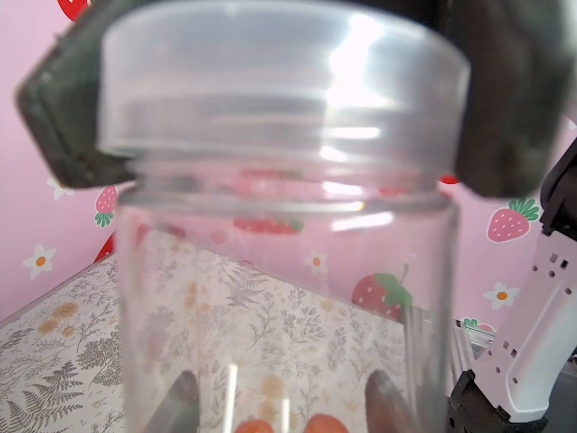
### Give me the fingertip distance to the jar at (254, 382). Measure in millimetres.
26 mm from the fingertips.

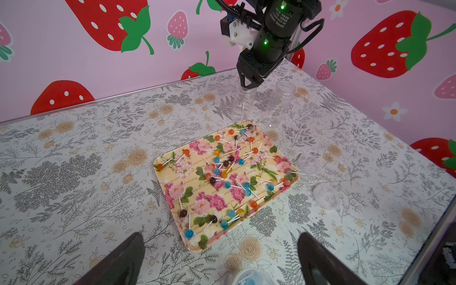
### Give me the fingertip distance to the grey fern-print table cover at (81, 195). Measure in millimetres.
372 mm from the fingertips.

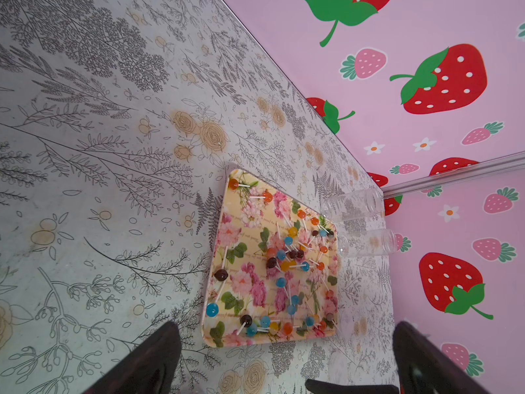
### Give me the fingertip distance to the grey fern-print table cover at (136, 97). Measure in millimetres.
278 mm from the fingertips.

